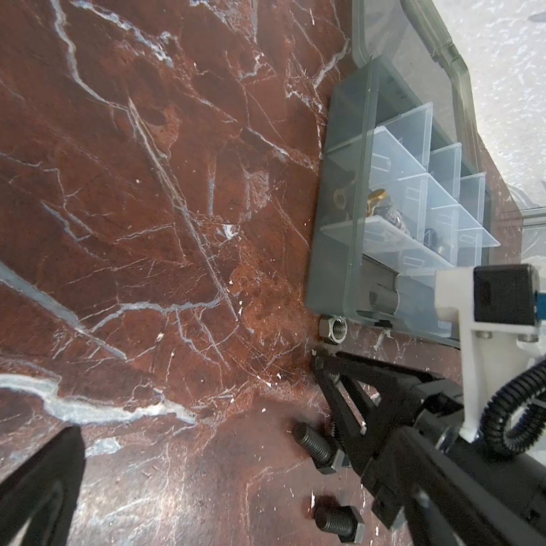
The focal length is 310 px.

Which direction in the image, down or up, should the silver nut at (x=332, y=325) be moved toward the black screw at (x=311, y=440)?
down
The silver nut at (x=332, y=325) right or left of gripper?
right
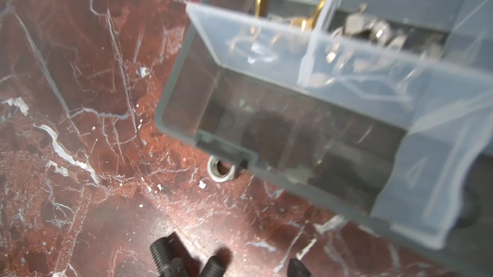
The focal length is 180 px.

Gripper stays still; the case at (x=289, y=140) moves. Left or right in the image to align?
left
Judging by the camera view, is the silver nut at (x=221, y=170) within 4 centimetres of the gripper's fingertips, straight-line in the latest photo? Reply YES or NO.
NO
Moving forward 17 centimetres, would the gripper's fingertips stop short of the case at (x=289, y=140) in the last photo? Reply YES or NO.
NO
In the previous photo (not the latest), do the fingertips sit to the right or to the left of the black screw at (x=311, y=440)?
left
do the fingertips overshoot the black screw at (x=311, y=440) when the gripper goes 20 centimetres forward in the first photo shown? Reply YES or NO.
YES
